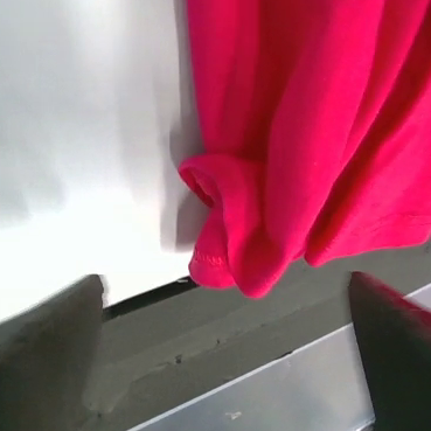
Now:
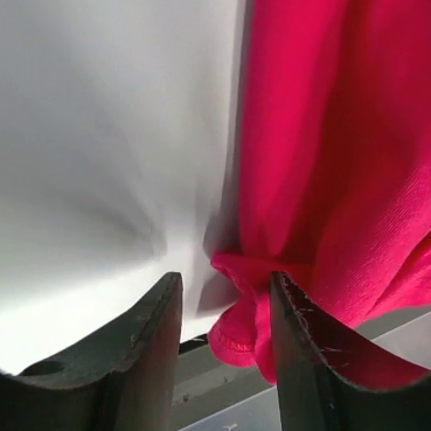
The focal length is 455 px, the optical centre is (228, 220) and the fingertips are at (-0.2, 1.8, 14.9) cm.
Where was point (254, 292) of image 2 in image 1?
[219, 189]
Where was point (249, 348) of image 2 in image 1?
[224, 260]
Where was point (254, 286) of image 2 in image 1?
[219, 183]
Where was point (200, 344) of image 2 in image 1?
[186, 286]
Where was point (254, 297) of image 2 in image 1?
[220, 194]
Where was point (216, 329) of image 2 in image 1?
[194, 251]
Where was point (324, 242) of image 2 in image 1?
[273, 131]
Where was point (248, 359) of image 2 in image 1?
[225, 276]
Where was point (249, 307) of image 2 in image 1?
[218, 213]
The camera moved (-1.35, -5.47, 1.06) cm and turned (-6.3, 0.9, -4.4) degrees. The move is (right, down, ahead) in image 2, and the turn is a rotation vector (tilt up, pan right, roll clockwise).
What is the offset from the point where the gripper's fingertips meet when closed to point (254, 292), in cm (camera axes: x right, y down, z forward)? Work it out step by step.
Match in image 1: (219, 189)
Lens distortion: small
Corrected for the turn = (219, 189) rotated by (6.3, -0.9, 4.4) degrees = (216, 137)
Shift in y = 137 - 292 = -155 px
Pixels from centre = 137 - 220 = -83 px
Depth = (focal length * move down - pixels from centre * move ahead) / shift = (455 * (-5.47) - (-83) * 1.06) / (-155) = (-2488.85 - (-87.98)) / (-155) = -2400.87 / (-155) = 15.5 cm
Right of the camera = (x - centre x) * depth / focal length = (254 - 228) * 15.5 / 455 = 0.9 cm
Down from the camera = (y - centre y) * depth / focal length = (292 - 220) * 15.5 / 455 = 2.5 cm
From the fingertips = (right, down, depth) - fingertips = (0.9, 2.5, 15.5) - (-0.2, 1.8, 14.9) = (1.1, 0.7, 0.6) cm
If I closed now, would that point be between the fingertips? yes
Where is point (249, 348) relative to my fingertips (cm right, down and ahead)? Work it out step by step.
Match in image 1: (224, 260)
Lens distortion: small
Corrected for the turn = (224, 260) rotated by (6.3, -0.9, 4.4) degrees = (216, 209)
Shift in y = 209 - 348 = -139 px
Pixels from centre = 209 - 220 = -11 px
Depth = (focal length * move down - pixels from centre * move ahead) / shift = (455 * (-5.47) - (-11) * 1.06) / (-139) = (-2488.85 - (-11.66)) / (-139) = -2477.19 / (-139) = 17.8 cm
Right of the camera = (x - centre x) * depth / focal length = (249 - 228) * 17.8 / 455 = 0.8 cm
Down from the camera = (y - centre y) * depth / focal length = (348 - 220) * 17.8 / 455 = 5.0 cm
From the fingertips = (right, down, depth) - fingertips = (0.8, 5.0, 17.8) - (-0.2, 1.8, 14.9) = (1.0, 3.2, 2.9) cm
If I closed now, would that point be between the fingertips? no
